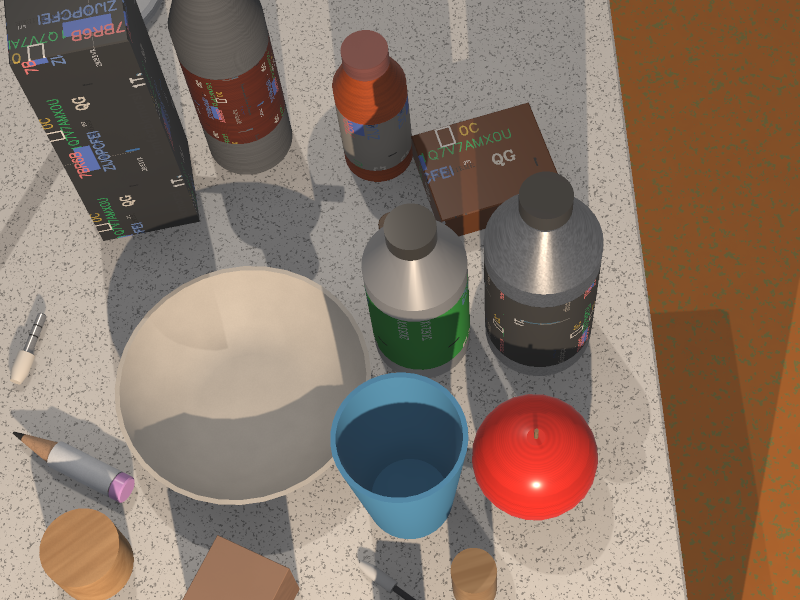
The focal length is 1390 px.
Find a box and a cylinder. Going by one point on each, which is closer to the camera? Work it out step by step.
Box: pixel (479, 165), depth: about 93.3 cm
Cylinder: pixel (474, 575), depth: about 79.9 cm
Depths: 79.9 < 93.3
Answer: cylinder
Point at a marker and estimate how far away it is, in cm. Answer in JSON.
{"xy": [81, 467], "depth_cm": 86.8}
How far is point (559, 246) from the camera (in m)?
0.77
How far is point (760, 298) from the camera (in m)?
1.94
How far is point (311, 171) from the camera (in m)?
0.97
